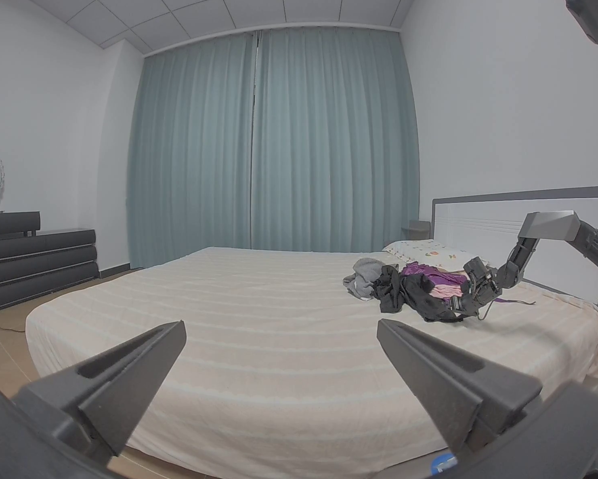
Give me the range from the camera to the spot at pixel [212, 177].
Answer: Approximately 1.97 meters.
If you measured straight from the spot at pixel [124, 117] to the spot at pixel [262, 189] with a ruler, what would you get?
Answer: ~2.01 meters
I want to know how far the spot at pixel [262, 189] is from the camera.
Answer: About 1.97 meters.
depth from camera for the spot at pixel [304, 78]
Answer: 1.80 meters, roughly.
